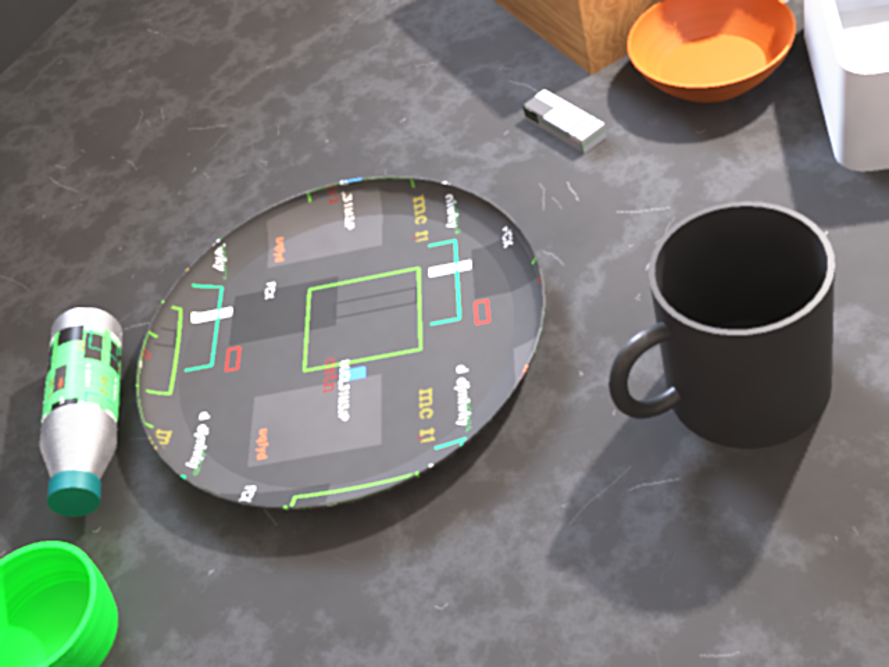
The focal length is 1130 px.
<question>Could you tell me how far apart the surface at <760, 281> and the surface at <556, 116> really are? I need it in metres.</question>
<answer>0.234 m</answer>
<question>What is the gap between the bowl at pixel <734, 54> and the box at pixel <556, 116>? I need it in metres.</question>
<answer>0.042 m</answer>
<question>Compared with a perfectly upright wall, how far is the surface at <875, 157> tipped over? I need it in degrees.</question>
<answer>0°</answer>
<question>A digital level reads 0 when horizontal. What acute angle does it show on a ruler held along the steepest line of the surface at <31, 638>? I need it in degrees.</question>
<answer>0°</answer>
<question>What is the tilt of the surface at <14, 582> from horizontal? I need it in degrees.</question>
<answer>82°</answer>
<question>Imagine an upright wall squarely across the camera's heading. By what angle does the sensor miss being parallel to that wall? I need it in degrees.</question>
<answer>48°</answer>
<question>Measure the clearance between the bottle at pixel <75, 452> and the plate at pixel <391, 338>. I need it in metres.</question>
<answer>0.013 m</answer>
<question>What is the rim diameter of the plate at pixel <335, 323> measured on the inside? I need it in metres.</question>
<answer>0.266 m</answer>
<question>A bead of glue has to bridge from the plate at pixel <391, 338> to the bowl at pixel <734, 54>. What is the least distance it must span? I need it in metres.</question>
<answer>0.142 m</answer>
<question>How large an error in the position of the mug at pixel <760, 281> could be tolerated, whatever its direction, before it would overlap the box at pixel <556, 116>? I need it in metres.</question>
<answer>0.184 m</answer>
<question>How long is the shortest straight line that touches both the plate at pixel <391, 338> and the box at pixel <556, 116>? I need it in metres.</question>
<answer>0.083 m</answer>
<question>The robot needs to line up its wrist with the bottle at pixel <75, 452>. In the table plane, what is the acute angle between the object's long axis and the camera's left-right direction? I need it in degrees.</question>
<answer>81°</answer>
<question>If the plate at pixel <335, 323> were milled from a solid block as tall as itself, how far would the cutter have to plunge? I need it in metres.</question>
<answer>0.016 m</answer>
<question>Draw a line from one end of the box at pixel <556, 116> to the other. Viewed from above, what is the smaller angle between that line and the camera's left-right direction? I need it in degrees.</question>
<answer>52°</answer>
